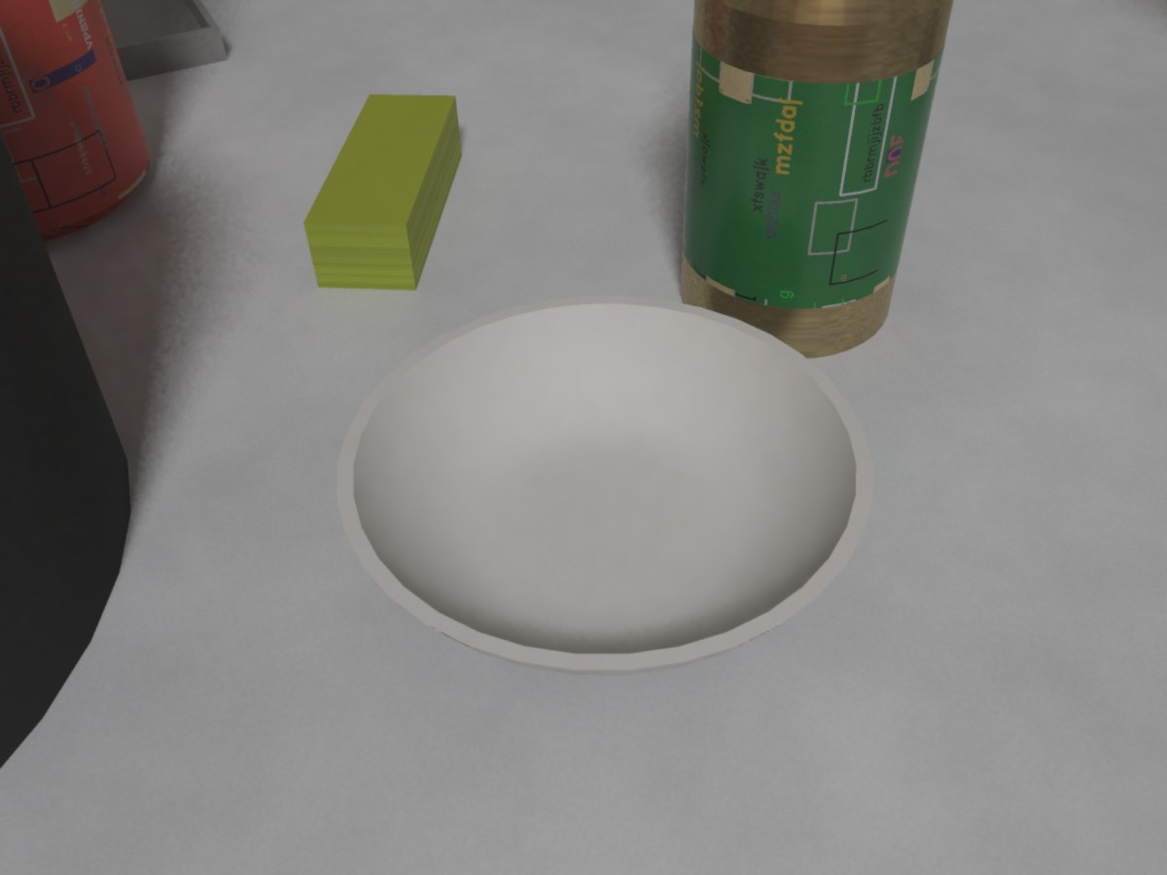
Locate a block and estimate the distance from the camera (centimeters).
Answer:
(385, 193), 28.4 centimeters

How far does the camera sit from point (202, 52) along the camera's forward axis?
1.286 feet

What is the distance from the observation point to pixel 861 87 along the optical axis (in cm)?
21.5

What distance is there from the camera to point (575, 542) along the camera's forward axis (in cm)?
21.4

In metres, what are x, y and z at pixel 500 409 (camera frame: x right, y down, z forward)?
(-0.018, -0.006, 0.235)

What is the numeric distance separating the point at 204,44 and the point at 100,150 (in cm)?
10.9

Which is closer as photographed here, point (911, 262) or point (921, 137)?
point (921, 137)

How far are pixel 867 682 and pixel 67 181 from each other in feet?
0.81

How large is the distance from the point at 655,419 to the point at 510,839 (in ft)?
0.32

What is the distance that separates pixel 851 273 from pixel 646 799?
0.426 ft

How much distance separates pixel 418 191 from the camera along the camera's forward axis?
28.5cm

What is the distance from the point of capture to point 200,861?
171 mm

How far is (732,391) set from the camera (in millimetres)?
231

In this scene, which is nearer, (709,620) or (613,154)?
(709,620)

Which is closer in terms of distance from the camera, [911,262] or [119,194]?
[911,262]

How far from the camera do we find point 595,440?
0.24 m

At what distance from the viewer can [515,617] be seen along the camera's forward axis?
19.9 centimetres

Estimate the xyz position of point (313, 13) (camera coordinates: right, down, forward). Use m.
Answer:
(-0.107, -0.169, 0.429)
